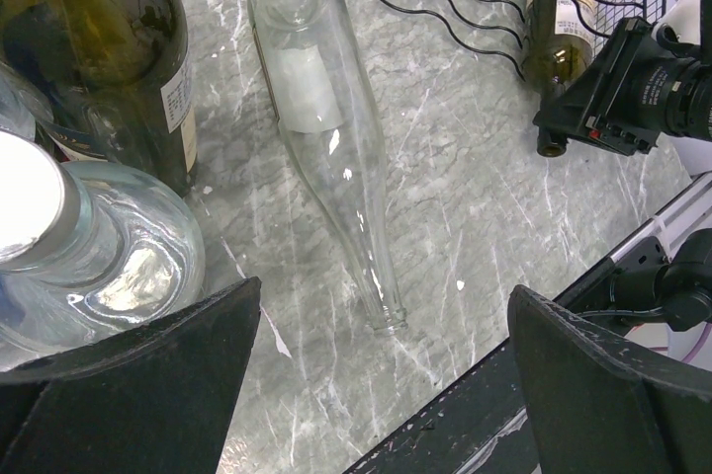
Q1. A caption banner slides in from one edge of the photo. From which edge, top or bottom, must it come to cover the silver cap at (30, 190) before the bottle at (315, 74)?
A1. bottom

Q2. If a bug swapped left and right in a detector, which object would it wrongly call the right one, the silver cap at (30, 190) or the bottle at (315, 74)?
A2. the silver cap

Q3. If a plate must go to the right of both the bottle at (315, 74) and the silver cap at (30, 190) in the image, which one must it go beside, the bottle at (315, 74) or the silver cap at (30, 190)?
A3. the bottle

